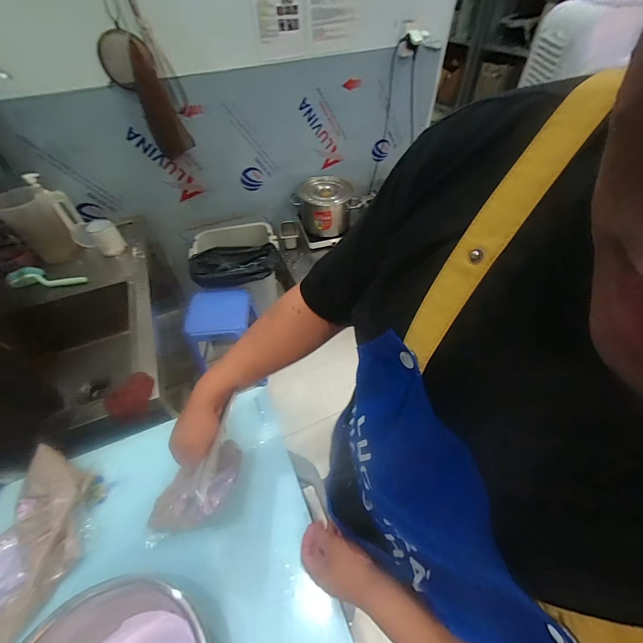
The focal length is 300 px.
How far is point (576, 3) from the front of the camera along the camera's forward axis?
4.457 feet

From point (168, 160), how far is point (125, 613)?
1.486 meters

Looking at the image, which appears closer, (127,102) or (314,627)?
(314,627)

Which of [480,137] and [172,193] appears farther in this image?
[172,193]

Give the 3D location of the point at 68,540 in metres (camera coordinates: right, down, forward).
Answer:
(-0.414, 0.359, 0.499)

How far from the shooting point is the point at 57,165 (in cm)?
121.4

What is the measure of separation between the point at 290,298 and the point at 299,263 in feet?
3.841

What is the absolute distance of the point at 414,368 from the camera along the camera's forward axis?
235 mm

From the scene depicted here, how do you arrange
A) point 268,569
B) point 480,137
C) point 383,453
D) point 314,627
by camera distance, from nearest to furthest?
point 480,137, point 383,453, point 314,627, point 268,569

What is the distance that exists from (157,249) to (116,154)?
1.553 ft

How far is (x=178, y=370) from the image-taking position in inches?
61.77

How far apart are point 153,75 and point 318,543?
1.578 meters

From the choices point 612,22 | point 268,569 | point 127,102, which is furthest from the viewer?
point 612,22

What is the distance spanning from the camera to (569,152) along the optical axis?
7.10 inches

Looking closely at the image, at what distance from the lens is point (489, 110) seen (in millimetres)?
215

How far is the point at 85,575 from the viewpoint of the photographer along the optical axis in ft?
1.606

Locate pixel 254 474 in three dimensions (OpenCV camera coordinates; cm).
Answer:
(-13.1, 29.9, 59.6)

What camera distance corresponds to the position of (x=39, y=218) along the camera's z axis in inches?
44.12

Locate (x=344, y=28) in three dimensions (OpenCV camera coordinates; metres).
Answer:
(0.098, -1.251, 1.301)

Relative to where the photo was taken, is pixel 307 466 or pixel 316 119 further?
pixel 316 119

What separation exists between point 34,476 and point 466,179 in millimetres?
811

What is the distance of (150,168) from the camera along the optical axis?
1.349 meters

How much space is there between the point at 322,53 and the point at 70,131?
107.3 centimetres
